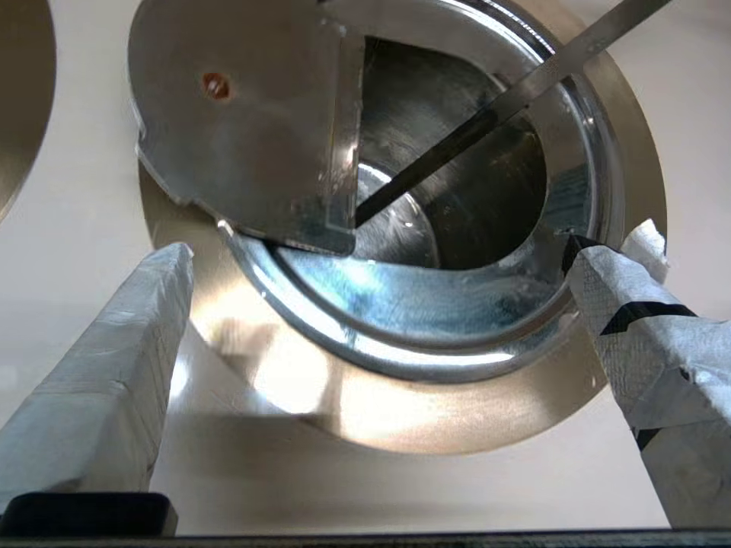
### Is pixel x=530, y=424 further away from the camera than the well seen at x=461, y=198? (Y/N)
N.

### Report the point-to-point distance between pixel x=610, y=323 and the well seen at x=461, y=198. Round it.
0.19 m.

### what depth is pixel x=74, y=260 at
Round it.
0.20 m.

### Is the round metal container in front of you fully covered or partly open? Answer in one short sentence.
It is partly open.

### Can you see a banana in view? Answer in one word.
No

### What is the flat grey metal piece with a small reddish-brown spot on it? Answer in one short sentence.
It is a metal lid.

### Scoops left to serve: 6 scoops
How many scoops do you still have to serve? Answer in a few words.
6 scoops

